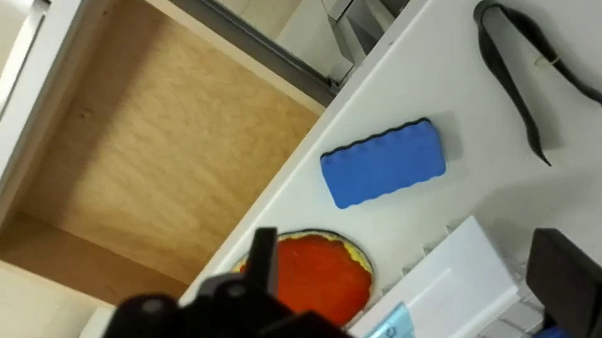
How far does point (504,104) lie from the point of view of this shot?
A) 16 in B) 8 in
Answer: A
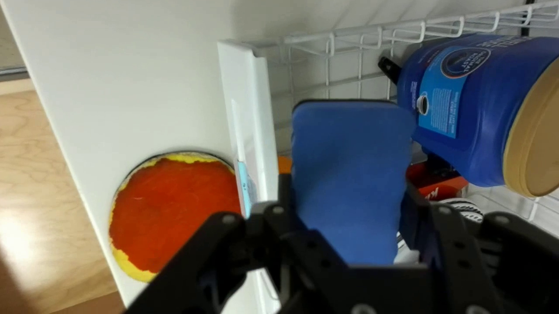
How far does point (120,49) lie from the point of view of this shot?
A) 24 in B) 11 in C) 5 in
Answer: B
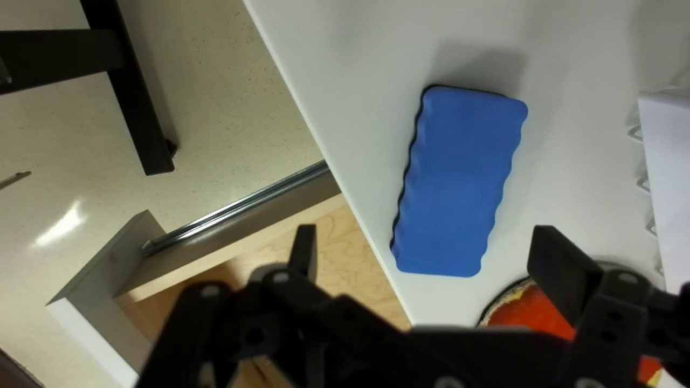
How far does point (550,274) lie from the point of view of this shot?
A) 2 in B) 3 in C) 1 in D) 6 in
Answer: D
